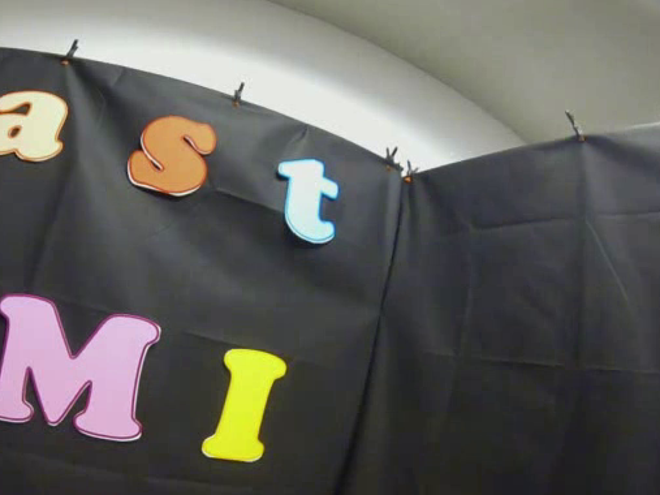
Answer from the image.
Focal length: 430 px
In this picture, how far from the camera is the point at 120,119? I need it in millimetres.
914 millimetres.
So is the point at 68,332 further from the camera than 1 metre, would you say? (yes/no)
No.
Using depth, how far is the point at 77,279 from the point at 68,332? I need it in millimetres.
133 millimetres.
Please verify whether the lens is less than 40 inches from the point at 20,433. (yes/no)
Yes.
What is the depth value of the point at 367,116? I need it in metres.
1.598 metres.
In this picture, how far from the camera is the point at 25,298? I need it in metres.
0.679 metres.
